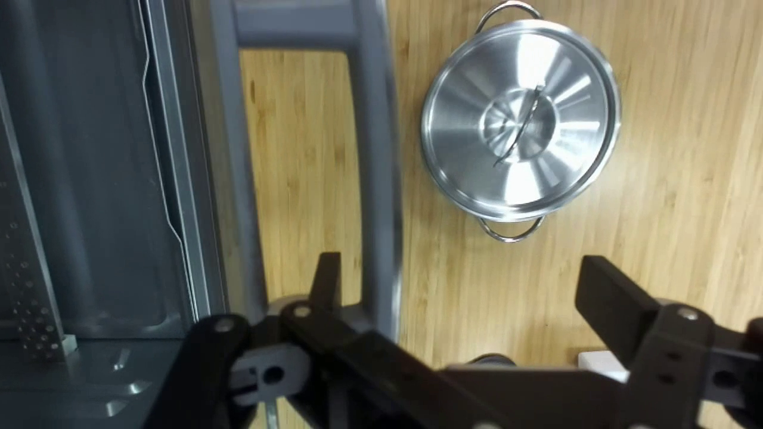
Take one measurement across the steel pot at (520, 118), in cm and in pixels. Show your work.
Real size ≈ 12.2 cm
Edges: (453, 201), (586, 40)
Size in the image = √((586 − 453)² + (201 − 40)²) = 209 px
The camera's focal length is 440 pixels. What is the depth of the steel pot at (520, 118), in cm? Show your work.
Distance = focal length × real size / size in the image = 440 × 12.2 / 209 = 25.7 cm
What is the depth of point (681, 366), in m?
0.088
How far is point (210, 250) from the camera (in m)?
0.295
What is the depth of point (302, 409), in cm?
11.3
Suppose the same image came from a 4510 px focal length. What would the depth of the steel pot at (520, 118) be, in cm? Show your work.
Distance = focal length × real size / size in the image = 4510 × 12.2 / 209 = 263.3 cm
